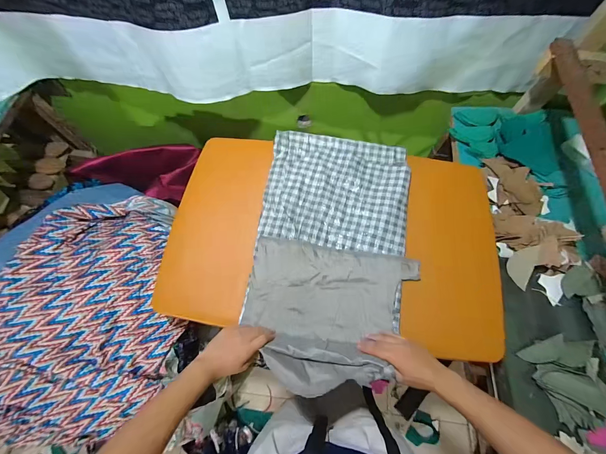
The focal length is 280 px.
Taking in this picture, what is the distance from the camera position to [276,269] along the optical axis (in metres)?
0.606

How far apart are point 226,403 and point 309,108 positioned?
1.244 meters

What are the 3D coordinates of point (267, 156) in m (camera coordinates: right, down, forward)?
(-0.107, -0.214, 0.833)

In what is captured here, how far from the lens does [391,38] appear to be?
2.630 ft

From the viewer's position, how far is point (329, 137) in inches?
29.04

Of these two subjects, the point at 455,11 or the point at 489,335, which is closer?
the point at 489,335

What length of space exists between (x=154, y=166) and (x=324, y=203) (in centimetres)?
89.1

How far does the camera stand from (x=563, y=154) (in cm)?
84.9

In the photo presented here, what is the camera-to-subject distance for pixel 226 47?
2.639 ft

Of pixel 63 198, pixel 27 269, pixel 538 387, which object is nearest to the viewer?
pixel 538 387

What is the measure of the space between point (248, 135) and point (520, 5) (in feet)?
3.097

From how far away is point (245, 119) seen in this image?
1.140 metres

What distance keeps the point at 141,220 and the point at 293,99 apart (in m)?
0.684

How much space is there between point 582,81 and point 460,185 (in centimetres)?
33.5

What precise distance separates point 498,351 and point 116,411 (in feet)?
2.793

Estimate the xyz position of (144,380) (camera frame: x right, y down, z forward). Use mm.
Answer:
(-370, 357, 645)

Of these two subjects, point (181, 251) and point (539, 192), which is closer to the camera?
point (181, 251)

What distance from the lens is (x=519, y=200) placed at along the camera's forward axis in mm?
782

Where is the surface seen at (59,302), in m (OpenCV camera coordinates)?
(-0.578, 0.180, 0.655)

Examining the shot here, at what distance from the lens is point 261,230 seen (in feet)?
2.128

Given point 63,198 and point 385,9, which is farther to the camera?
point 63,198

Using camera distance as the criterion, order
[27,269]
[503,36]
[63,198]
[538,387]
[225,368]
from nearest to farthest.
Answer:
[225,368] < [538,387] < [27,269] < [503,36] < [63,198]

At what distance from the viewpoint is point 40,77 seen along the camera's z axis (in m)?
1.026
